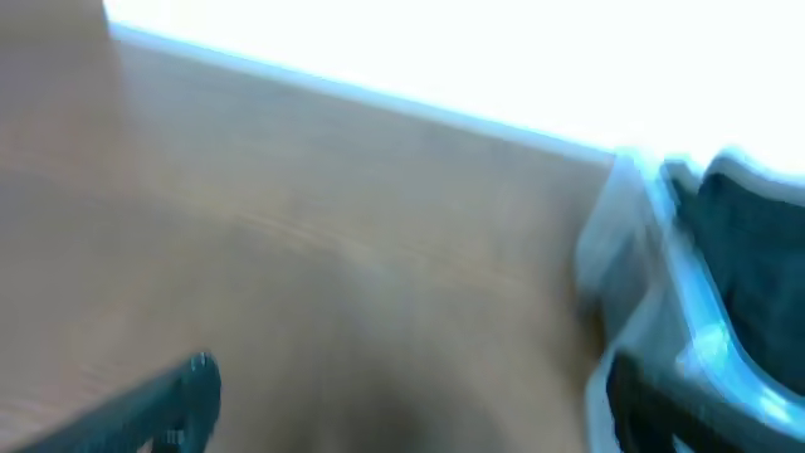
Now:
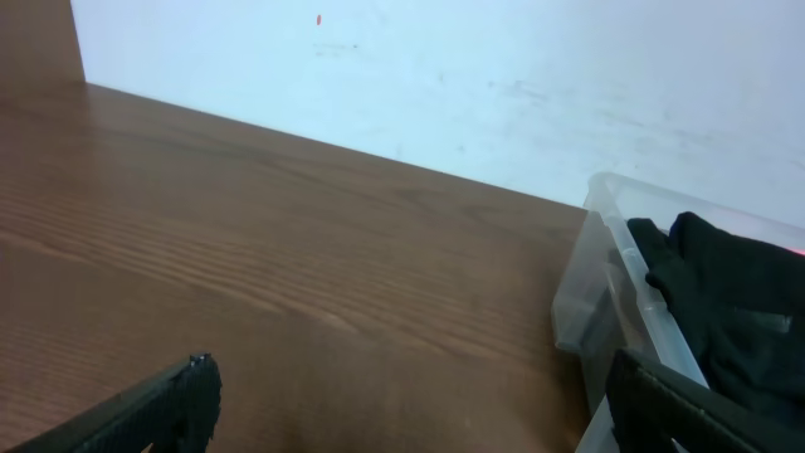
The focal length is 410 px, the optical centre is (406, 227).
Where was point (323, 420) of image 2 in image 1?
[356, 338]
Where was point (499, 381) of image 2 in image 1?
[520, 311]
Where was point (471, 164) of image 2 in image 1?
[500, 100]
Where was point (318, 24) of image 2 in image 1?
out of view
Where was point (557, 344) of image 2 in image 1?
[579, 279]
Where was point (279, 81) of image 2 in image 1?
[305, 10]
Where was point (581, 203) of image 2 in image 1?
[613, 142]
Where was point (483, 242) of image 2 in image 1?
[510, 179]
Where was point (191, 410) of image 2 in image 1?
on the gripper
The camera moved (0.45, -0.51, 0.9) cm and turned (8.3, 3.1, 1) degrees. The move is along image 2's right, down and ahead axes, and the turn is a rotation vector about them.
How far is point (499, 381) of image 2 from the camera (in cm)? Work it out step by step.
In image 1: (520, 311)
Lens distortion: small
Without the rotation = (520, 311) rotated by (-8.3, -3.1, -1) degrees = (503, 372)
Shift in y = 372 − 381 = -9 px, too small to triangulate
Estimated depth ≈ 31.1 cm
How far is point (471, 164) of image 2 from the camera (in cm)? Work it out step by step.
In image 1: (500, 100)
Lens distortion: small
Without the rotation = (500, 100) rotated by (-8.3, -3.1, -1) degrees = (473, 162)
Shift in x = 473 − 471 = 2 px, too small to triangulate
Estimated depth ≈ 59.4 cm
